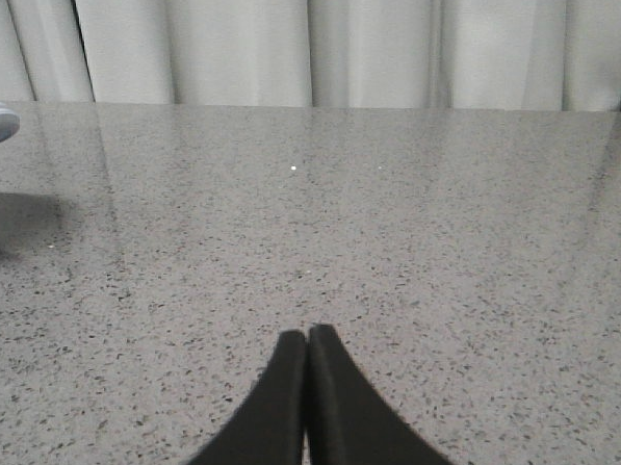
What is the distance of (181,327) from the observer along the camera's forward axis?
0.241m

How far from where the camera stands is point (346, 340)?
0.234 meters

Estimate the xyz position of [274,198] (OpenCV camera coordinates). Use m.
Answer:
(-0.027, -0.025, 0.373)

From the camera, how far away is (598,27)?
54.7 centimetres

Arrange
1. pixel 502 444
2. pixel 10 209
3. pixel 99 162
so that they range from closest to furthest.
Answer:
pixel 502 444
pixel 10 209
pixel 99 162

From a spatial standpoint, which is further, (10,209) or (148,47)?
(148,47)

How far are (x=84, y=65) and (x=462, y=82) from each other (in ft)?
1.455

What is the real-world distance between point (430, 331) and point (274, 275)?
0.090m

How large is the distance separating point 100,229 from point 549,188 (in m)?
0.324

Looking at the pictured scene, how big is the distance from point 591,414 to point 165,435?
0.524 ft

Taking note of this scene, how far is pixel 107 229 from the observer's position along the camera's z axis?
1.080 ft

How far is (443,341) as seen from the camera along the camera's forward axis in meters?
0.233

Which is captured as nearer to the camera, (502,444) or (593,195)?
(502,444)

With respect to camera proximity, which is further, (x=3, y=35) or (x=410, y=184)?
(x=3, y=35)

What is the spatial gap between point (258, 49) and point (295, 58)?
0.146 feet

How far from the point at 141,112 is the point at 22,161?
0.550 feet

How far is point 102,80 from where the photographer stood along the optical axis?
1.996 ft

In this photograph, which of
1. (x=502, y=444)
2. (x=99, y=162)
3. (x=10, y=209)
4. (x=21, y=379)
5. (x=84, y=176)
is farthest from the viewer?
(x=99, y=162)

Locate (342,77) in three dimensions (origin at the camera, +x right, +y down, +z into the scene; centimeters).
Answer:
(3.8, -18.4, 60.4)

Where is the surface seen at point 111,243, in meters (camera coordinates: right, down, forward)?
(-0.122, 0.007, 0.313)

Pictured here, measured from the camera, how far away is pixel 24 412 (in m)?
0.197

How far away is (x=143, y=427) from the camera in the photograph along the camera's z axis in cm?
19.0

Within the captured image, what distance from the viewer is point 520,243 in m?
0.314
